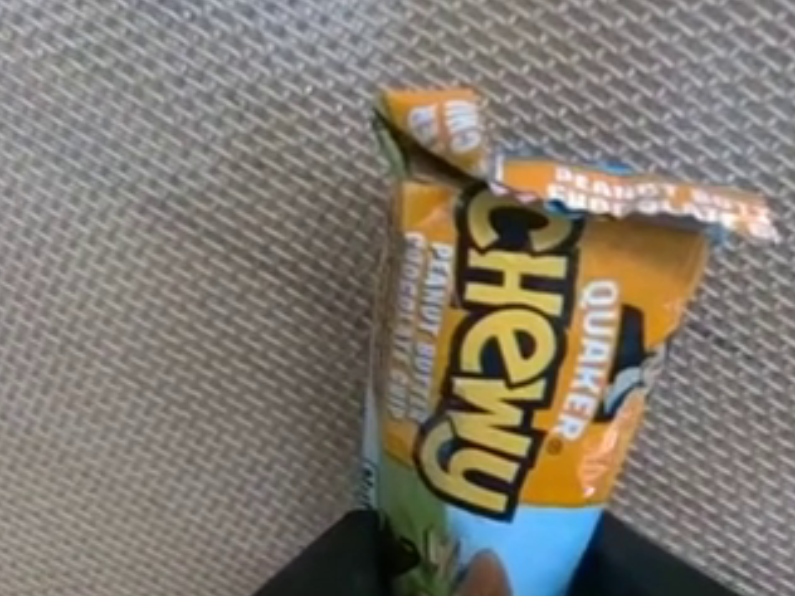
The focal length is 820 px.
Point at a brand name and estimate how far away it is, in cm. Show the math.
Location: (479, 438)
Edge pixels: (472, 509), (524, 204)
Span in the image = √((524 - 472)² + (509 - 204)²) = 309 px
True span ≈ 3.2 cm
Depth = focal length × true span / span in the image = 820 × 3.2 / 309 = 8.5 cm
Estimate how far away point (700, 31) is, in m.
0.088
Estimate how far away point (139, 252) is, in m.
0.106
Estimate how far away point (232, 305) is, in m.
0.108
